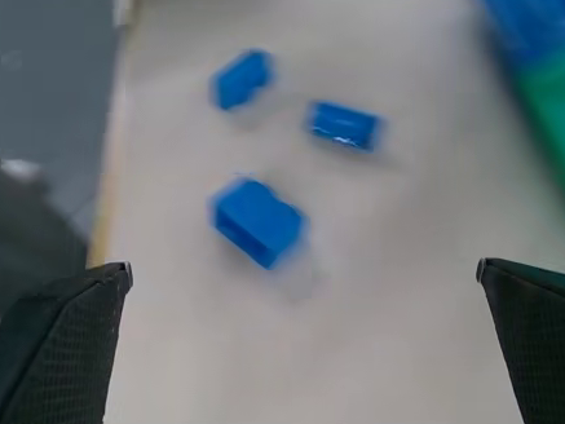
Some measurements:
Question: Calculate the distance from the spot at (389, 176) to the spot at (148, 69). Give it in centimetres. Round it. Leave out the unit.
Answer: 13

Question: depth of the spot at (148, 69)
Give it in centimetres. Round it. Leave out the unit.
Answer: 26

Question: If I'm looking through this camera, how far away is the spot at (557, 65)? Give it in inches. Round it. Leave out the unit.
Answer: 9

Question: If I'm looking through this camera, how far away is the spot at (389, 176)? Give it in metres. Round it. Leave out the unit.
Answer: 0.23

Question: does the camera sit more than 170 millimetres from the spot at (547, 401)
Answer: no

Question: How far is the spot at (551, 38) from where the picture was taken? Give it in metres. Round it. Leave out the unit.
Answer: 0.23

